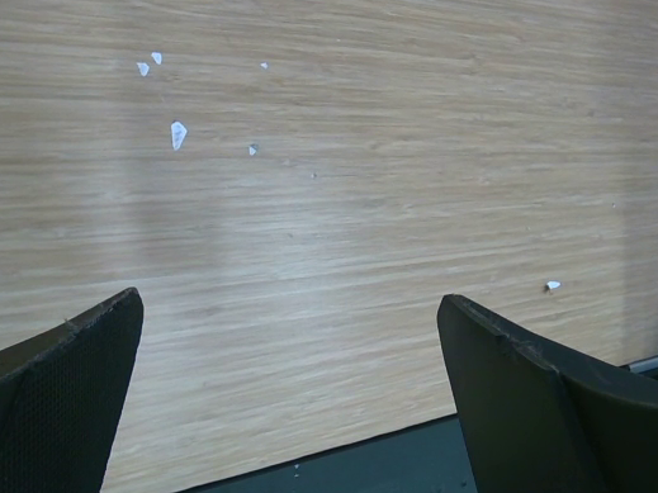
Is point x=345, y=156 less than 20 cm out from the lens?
No
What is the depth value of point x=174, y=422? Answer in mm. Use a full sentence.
The estimated depth of point x=174, y=422 from the camera is 306 mm.
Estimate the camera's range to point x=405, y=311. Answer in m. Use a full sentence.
From where the picture was taken, point x=405, y=311 is about 0.379 m away.
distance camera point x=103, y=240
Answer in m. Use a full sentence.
Measured from the camera, point x=103, y=240 is 0.276 m away.
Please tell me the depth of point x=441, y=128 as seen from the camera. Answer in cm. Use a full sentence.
Measured from the camera, point x=441, y=128 is 37.8 cm away.
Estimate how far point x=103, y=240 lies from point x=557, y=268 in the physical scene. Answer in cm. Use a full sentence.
The distance from point x=557, y=268 to point x=103, y=240 is 37.6 cm.
